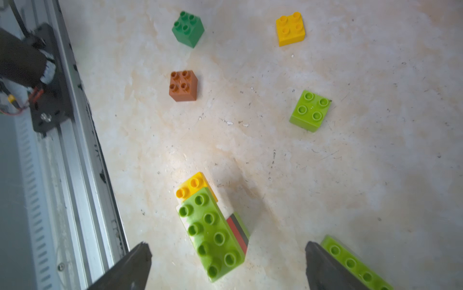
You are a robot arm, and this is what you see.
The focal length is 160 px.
1. i'm wondering: would 22 cm forward take the fingertips past the orange brick at x=184, y=81?
yes
2. Is the gripper's aim within 5 cm of the long studded lime brick at x=216, y=245?
yes
3. In the camera frame, which vertical direction should the end effector take to reach the orange brick at x=184, y=81: down or up?
up
4. As seen in the frame, should the dark green lego brick at x=188, y=28 be carried up or down to reach the long studded lime brick at x=216, y=245?
down
5. Does the claw lie to the left of the orange brick at x=184, y=81 here?
no
6. Does the hand show up to the left of the dark green lego brick at x=188, y=28 in the frame?
no
7. Looking at the orange brick at x=184, y=81, would the long studded lime brick at x=216, y=245 have to come closer to the camera or go farther from it to end up there?
farther
8. Tell me whether the long studded lime brick at x=216, y=245 has to head closer to the camera or farther from the camera to reach the dark green lego brick at x=188, y=28.
farther
